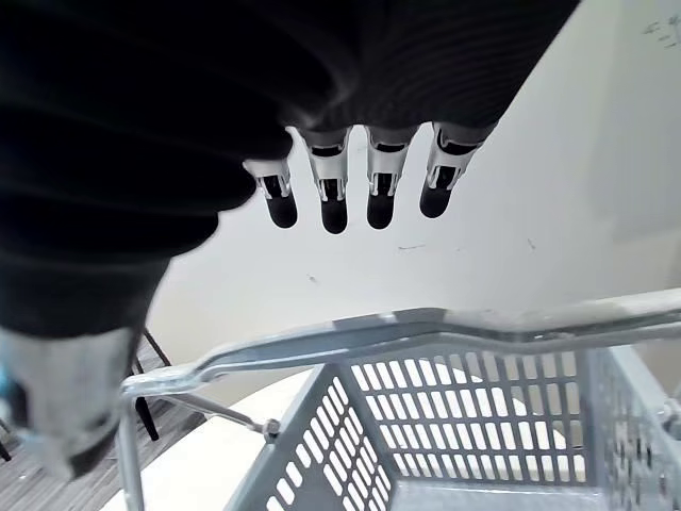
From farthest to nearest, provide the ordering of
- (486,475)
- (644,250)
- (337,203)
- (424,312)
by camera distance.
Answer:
(644,250) > (486,475) > (337,203) > (424,312)

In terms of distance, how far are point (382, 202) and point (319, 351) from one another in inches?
3.83

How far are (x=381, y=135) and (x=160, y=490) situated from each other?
27.32 inches

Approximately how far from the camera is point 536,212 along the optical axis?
1.588 feet

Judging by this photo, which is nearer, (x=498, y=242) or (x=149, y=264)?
(x=149, y=264)

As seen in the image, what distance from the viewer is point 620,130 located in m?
0.420

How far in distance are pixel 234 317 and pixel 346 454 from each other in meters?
0.472

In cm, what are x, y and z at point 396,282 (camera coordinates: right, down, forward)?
(11.7, 2.8, 58.7)

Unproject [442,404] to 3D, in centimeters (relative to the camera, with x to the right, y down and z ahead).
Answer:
(10.6, 13.2, 30.9)

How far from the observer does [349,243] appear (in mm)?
584

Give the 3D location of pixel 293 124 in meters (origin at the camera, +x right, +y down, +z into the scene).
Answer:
(-0.008, -0.030, 0.067)

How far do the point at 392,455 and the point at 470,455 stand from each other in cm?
8.1

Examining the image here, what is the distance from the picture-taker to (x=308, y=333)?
6.49 inches

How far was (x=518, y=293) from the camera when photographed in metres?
0.536

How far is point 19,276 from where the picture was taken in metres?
0.055

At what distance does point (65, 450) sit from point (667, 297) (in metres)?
0.212

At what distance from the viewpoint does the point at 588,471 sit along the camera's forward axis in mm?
297

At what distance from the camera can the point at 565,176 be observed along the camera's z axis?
457mm

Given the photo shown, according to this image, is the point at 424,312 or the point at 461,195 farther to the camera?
the point at 461,195

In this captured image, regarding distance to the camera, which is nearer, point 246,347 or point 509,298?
point 246,347

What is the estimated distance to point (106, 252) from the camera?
5.7 cm

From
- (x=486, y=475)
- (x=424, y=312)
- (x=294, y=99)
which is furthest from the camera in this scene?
(x=486, y=475)

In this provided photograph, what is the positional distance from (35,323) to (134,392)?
0.170 meters
